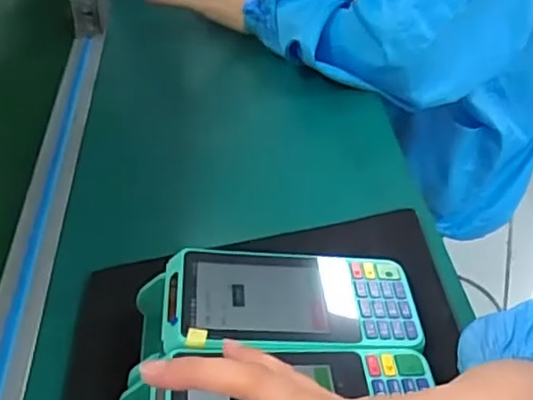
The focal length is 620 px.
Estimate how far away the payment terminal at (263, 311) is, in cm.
37.4
